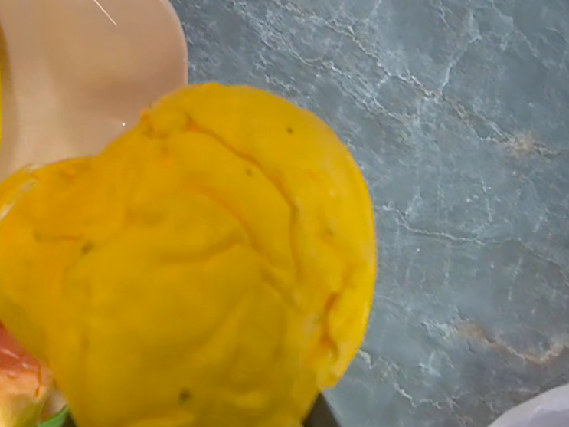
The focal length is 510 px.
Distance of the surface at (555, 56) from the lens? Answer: Roughly 0.321m
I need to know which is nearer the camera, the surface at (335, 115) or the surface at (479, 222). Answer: The surface at (335, 115)
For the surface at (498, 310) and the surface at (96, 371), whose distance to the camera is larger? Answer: The surface at (498, 310)
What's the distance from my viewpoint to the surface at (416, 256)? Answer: Roughly 0.289m
